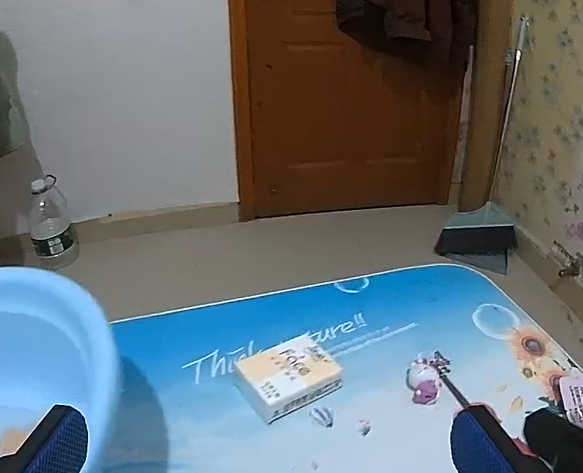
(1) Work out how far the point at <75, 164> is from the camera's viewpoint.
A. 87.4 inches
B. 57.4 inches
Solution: B. 57.4 inches
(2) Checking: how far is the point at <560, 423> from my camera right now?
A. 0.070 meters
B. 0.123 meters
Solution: B. 0.123 meters
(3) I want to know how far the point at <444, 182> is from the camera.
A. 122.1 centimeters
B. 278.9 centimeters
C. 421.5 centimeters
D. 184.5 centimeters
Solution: D. 184.5 centimeters
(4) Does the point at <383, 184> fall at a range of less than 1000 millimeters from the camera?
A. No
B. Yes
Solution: A. No
